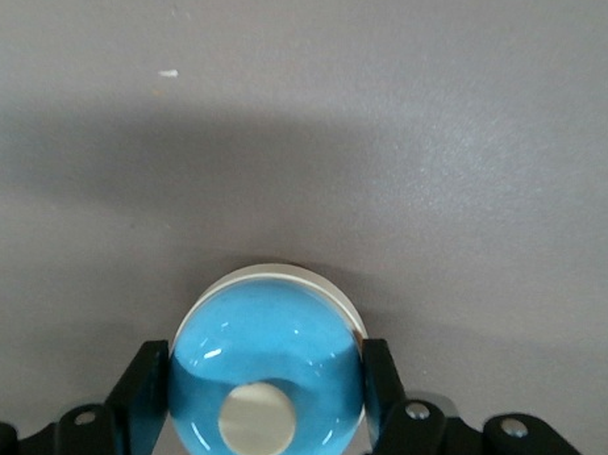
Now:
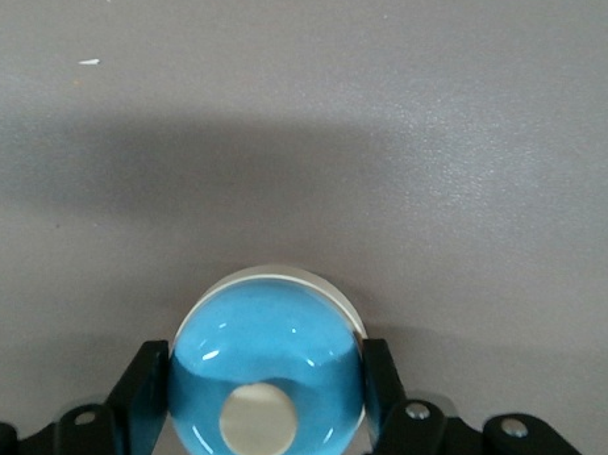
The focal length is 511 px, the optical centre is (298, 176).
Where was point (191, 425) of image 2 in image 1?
moved
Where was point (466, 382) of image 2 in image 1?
[505, 381]
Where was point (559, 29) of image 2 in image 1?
[603, 63]
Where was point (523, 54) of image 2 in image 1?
[569, 84]
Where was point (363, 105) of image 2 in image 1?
[422, 125]
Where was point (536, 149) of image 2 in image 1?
[577, 171]
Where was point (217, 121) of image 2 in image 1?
[286, 134]
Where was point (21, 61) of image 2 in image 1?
[104, 70]
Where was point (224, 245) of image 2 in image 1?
[288, 249]
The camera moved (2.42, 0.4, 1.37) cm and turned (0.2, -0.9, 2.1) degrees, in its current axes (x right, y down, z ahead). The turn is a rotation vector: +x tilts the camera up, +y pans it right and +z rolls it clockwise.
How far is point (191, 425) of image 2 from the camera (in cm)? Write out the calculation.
Match in image 1: it moved, so can't triangulate
Depth: about 13.8 cm
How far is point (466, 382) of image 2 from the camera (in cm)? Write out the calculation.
Match in image 1: (505, 381)
Lens distortion: small
Without the rotation = (505, 381) rotated by (-0.2, 0.9, -2.1) degrees = (522, 377)
Shift in x = 522 - 466 = 56 px
Pixels from centre = 522 - 298 = 224 px
Depth = (focal length * move right - pixels from centre * move ahead) / shift = (511 * 2.42 - 224 * 1.37) / 56 = (1236.62 - 306.88) / 56 = 929.74 / 56 = 16.6 cm
